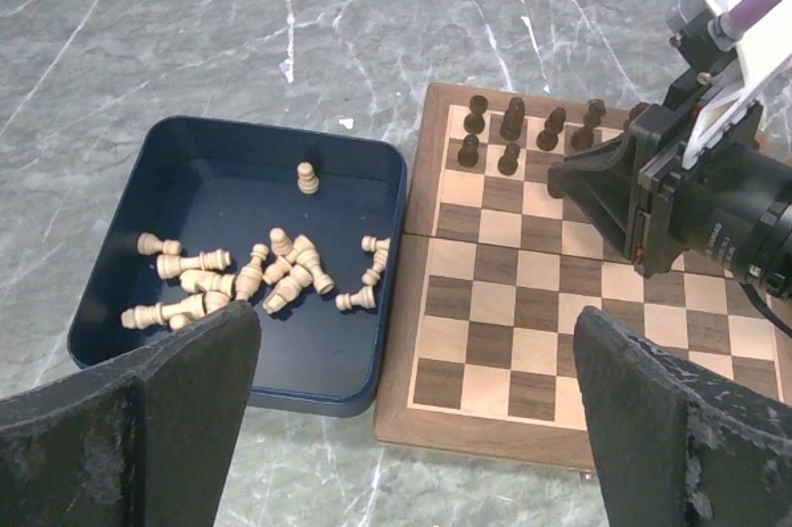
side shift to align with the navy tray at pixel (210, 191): 7 inches to the left
